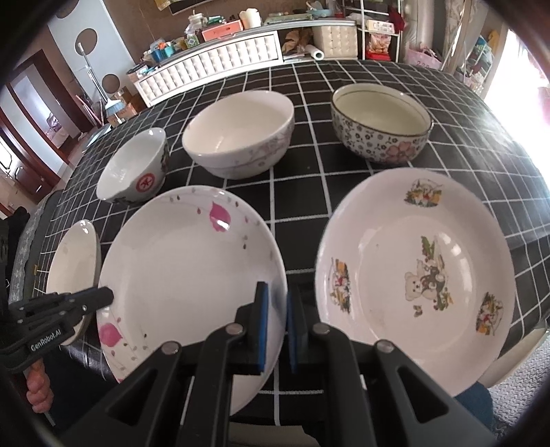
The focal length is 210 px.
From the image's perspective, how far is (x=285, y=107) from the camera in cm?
16.4

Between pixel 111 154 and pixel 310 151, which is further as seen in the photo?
pixel 111 154

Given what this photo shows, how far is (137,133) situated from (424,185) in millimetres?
486

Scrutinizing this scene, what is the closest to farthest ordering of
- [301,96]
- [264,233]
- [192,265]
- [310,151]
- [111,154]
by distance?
[264,233] < [192,265] < [310,151] < [301,96] < [111,154]

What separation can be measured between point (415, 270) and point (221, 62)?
159.2 cm

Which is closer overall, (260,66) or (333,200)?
(333,200)

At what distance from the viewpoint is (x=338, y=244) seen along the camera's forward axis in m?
0.128

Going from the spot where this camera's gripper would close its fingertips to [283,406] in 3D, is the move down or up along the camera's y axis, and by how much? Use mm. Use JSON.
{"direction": "down", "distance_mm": 78}

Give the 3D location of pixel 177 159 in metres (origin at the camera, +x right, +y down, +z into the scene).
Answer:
(-0.129, -0.098, 0.242)

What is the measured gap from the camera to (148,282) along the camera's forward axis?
6.34 inches

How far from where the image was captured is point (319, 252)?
12.1 cm

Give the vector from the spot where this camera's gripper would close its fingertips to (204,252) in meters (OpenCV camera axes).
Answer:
(-0.058, -0.022, 0.030)

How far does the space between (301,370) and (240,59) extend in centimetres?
161.2

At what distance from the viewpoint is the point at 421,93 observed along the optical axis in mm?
238

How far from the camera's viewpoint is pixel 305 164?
0.634 ft

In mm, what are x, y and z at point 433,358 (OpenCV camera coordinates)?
(108, 85, 94)

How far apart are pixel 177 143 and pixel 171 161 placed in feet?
0.133

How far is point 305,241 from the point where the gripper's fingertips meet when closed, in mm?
47

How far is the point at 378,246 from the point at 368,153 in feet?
0.262

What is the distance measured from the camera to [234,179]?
18.8 centimetres

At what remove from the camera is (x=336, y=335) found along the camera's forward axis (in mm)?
71

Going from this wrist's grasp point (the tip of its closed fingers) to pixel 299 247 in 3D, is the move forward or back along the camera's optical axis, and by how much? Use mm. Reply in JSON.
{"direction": "forward", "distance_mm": 28}

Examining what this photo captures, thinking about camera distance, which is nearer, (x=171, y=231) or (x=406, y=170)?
(x=406, y=170)

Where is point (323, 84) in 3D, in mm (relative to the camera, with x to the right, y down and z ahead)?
(77, -243, 273)

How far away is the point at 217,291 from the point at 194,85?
163.7 centimetres

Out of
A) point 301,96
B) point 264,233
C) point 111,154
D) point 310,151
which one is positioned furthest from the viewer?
point 111,154

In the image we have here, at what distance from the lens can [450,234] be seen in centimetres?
12.8
